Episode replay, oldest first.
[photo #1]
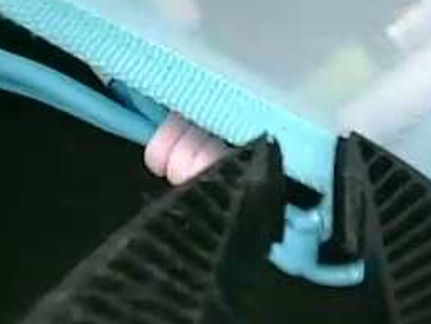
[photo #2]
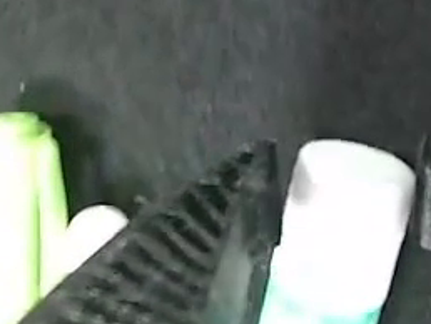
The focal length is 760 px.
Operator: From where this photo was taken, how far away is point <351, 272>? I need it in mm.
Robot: 124
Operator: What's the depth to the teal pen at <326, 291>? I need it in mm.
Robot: 126
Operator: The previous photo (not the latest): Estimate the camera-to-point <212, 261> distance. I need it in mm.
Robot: 105
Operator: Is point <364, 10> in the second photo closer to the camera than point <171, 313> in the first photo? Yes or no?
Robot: No
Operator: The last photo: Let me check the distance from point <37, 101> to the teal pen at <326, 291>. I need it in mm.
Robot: 64
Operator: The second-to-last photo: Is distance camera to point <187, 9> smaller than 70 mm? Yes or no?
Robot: No
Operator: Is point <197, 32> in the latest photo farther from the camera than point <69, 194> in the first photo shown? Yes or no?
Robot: No
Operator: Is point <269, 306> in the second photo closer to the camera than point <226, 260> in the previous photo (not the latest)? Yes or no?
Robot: No
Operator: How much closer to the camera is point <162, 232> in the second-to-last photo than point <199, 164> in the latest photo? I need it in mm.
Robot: 33
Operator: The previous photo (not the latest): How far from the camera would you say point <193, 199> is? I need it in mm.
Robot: 117
